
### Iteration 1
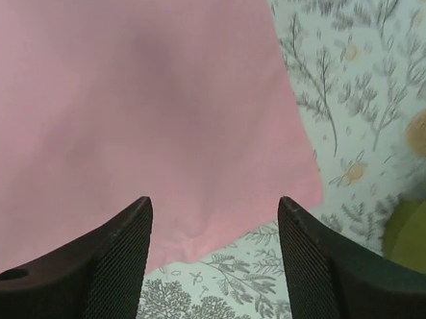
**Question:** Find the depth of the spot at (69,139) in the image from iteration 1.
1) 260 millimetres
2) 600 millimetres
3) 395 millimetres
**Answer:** 1) 260 millimetres


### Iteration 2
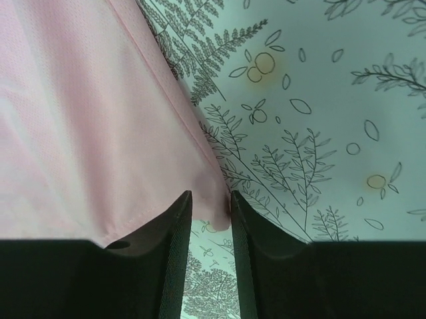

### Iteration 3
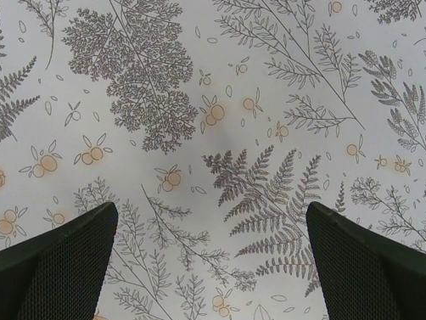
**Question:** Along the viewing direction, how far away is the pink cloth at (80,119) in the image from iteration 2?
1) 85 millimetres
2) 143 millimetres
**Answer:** 2) 143 millimetres

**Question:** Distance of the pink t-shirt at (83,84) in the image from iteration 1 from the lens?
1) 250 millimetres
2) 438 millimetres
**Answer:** 1) 250 millimetres

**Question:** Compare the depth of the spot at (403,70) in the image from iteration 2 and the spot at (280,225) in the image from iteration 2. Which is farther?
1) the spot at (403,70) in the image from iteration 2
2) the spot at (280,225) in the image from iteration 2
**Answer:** 2) the spot at (280,225) in the image from iteration 2

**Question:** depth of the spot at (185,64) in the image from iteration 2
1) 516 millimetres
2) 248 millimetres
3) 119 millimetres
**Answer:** 3) 119 millimetres

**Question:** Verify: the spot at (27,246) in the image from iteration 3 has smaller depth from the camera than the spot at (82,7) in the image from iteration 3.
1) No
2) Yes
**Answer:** 2) Yes

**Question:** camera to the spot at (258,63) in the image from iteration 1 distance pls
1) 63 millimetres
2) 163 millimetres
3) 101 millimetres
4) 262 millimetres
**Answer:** 4) 262 millimetres

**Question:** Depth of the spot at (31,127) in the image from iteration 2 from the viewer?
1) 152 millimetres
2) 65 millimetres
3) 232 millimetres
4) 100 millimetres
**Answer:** 1) 152 millimetres

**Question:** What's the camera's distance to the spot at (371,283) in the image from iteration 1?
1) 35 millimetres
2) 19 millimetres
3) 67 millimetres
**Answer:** 3) 67 millimetres

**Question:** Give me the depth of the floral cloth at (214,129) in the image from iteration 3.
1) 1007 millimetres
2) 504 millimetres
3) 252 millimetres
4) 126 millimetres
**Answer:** 3) 252 millimetres

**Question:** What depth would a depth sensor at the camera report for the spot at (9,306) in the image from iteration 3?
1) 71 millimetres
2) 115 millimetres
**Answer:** 1) 71 millimetres

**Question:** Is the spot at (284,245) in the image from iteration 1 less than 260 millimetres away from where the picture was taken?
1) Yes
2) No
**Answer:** 1) Yes

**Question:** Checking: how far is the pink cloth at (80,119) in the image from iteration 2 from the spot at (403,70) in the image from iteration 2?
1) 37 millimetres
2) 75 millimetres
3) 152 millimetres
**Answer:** 3) 152 millimetres

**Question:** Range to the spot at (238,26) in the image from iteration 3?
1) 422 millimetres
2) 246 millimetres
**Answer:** 2) 246 millimetres

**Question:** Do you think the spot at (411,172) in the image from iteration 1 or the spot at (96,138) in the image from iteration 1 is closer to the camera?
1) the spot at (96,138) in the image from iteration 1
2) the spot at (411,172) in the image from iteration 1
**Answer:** 1) the spot at (96,138) in the image from iteration 1

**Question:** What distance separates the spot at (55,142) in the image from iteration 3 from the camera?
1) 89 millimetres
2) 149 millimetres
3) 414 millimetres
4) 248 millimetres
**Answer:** 4) 248 millimetres

